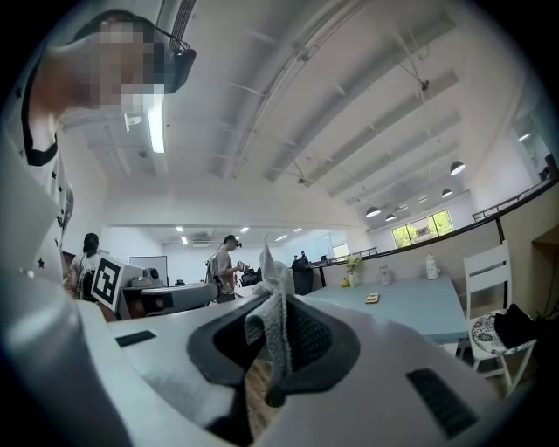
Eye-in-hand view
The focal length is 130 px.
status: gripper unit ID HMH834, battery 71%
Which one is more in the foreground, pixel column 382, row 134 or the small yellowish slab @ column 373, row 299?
small yellowish slab @ column 373, row 299
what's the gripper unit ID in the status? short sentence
The gripper unit ID is HMH834.
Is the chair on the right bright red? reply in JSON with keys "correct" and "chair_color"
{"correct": false, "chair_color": "white"}
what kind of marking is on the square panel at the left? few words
black and white fiducial-style blocks
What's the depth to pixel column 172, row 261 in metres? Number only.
4.82
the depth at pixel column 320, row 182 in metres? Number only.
4.47
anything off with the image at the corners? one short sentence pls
Yes, the corners are dark from the wide-angle lens.
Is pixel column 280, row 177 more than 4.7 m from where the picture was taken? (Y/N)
N.
